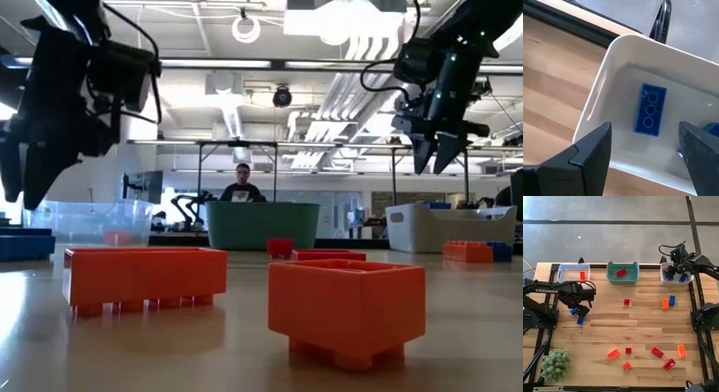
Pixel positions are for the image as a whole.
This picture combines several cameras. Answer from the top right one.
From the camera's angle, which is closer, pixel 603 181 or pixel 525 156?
pixel 603 181

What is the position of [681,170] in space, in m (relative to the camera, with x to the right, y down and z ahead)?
(0.085, 0.102, 0.241)

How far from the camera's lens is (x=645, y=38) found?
0.184m

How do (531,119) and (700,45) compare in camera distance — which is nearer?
(531,119)

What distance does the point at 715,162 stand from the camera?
6.6 centimetres

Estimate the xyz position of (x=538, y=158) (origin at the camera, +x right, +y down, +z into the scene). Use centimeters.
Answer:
(-11.0, 8.1, 24.2)

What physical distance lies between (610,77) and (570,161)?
0.193 m

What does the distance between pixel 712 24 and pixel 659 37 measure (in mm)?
1219

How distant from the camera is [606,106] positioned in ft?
0.834

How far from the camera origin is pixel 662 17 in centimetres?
23.8

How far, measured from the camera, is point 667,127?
9.87 inches

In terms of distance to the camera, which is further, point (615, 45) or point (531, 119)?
point (531, 119)

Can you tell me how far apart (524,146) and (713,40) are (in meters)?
1.299

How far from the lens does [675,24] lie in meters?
1.189

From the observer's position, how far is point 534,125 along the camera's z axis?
9.81 inches

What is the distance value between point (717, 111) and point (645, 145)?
11.7 centimetres

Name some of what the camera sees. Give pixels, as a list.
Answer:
- white bin (611,65)

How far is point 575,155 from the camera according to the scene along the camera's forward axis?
0.216ft
